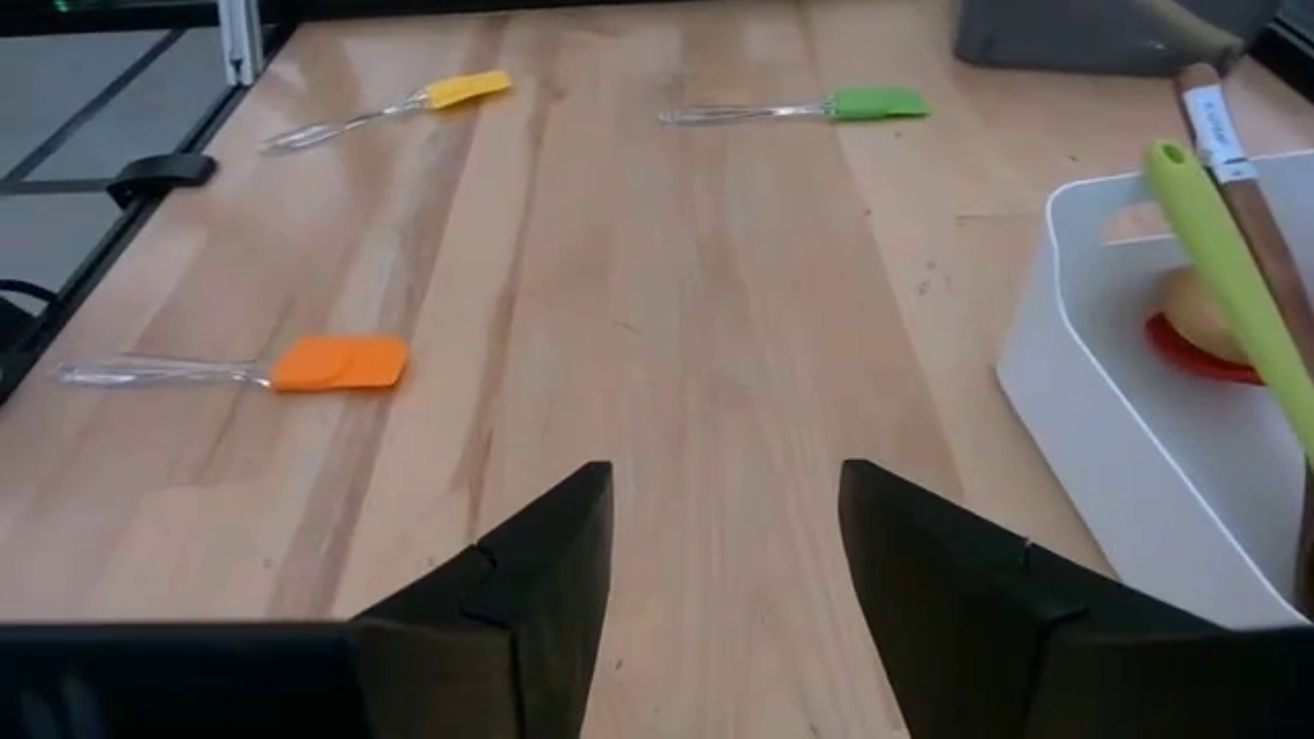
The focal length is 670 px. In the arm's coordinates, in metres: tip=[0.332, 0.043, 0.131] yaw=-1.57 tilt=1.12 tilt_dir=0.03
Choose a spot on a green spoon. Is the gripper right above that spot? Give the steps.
Green spoon: at (1228, 267)
Going straight down, the gripper lands at: (725, 730)
Error right in the image ≈ 0.176 m
Error up in the image ≈ 0.117 m
Image right, in the arm's axes = (cos(yaw), sin(yaw)) = (cos(-1.57), sin(-1.57)) = (0.001, -1.000)
Image up, in the arm's axes = (-sin(yaw), cos(yaw)) = (1.000, 0.001)
Move = error right × image right + error up × image up = 0.176 × (0.001, -1.000) + 0.117 × (1.000, 0.001) = (0.117, -0.176) m
Target = tip + move = (0.332, 0.043) + (0.117, -0.176) = (0.449, -0.133) m
Distance to move = √(0.117² + (-0.176)²) = 0.211 m
Lined up (within 0.02 m)? 0.211 ≥ 0.02, so no
